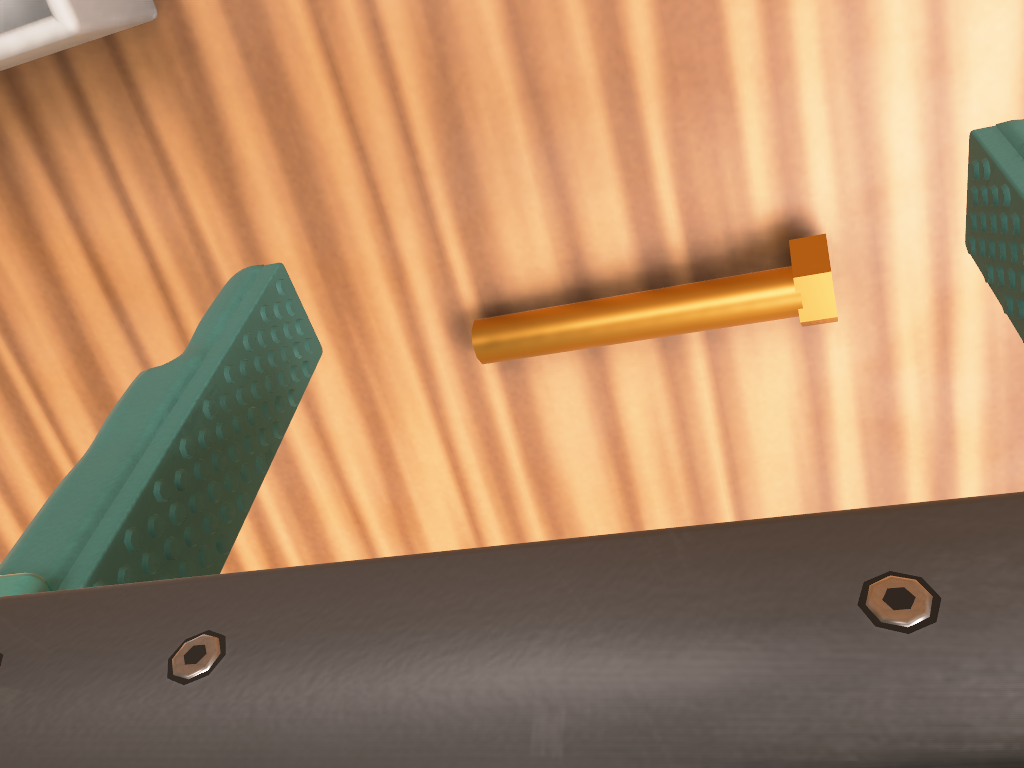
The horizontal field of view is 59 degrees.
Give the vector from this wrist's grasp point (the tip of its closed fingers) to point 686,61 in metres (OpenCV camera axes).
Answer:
(0.023, -0.050, 0.050)

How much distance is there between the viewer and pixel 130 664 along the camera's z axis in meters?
0.070

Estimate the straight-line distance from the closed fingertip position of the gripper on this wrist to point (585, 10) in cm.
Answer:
7.8

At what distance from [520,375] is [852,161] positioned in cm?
9.7

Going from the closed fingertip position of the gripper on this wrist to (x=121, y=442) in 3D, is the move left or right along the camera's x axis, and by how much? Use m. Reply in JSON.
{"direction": "left", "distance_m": 0.069}

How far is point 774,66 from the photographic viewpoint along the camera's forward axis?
198 mm

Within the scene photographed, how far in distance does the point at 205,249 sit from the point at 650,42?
0.126 m

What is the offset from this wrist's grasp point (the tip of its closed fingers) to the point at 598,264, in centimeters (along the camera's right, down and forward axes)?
(0.6, -0.8, 7.5)

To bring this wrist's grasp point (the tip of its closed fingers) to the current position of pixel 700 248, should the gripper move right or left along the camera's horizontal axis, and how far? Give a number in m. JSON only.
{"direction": "right", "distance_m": 0.030}

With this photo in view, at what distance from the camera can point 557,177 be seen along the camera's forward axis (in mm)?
217

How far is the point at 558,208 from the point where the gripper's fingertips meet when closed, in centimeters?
7.3

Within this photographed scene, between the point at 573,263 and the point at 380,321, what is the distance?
55 mm

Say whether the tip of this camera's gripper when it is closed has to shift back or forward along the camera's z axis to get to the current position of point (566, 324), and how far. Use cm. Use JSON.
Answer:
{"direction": "forward", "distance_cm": 6.9}

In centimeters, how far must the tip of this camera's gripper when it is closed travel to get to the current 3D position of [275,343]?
5.8

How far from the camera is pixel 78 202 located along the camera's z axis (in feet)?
0.785

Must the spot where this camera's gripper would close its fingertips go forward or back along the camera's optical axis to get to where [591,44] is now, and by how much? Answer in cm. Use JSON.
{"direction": "forward", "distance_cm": 5.1}

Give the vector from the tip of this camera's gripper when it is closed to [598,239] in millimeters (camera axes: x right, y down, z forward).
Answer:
(6, -14, 72)

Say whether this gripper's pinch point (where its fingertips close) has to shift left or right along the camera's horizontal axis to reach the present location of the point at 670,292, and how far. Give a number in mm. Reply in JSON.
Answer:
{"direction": "right", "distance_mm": 22}

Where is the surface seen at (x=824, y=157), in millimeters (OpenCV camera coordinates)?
(71, -52, 205)

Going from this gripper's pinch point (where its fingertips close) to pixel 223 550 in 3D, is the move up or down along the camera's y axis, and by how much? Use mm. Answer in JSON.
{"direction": "down", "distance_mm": 45}
